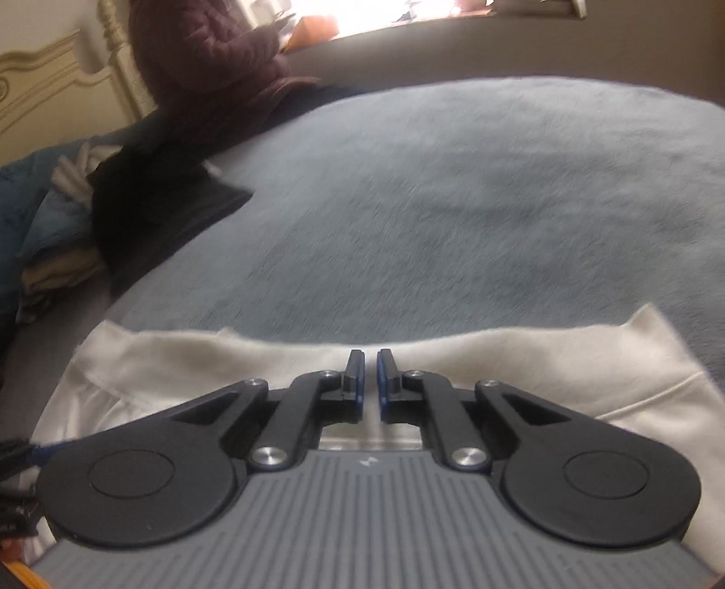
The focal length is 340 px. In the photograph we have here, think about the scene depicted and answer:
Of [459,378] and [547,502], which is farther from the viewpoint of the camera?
[459,378]

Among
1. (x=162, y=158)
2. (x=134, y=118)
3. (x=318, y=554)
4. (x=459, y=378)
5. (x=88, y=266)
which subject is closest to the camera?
(x=318, y=554)

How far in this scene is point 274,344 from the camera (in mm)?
217

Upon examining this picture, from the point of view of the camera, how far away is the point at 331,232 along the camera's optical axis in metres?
0.297

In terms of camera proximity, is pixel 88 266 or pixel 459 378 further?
pixel 88 266

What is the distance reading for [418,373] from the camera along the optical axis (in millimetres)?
101

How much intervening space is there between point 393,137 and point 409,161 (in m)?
0.090

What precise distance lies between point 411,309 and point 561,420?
0.482ft

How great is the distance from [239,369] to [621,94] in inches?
27.51

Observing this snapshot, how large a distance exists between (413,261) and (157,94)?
2.596 feet

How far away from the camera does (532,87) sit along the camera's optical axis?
0.498 meters

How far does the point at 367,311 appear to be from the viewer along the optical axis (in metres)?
0.220

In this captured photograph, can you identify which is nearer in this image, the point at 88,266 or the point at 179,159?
the point at 88,266

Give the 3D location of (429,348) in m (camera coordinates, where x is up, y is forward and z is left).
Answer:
(-0.033, 0.164, -0.029)

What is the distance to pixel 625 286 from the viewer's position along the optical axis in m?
0.176

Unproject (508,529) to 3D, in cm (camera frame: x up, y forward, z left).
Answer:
(-3.7, 3.7, -2.1)

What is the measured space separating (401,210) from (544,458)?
0.851 feet

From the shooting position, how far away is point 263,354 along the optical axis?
0.195m

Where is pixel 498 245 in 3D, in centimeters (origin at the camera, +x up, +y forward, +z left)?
(2.6, 23.2, -9.3)

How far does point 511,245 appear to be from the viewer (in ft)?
0.753

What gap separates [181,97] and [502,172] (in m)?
0.718

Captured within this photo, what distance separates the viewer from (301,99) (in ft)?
2.456

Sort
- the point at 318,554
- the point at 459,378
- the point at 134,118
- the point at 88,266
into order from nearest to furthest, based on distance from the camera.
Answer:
1. the point at 318,554
2. the point at 459,378
3. the point at 88,266
4. the point at 134,118
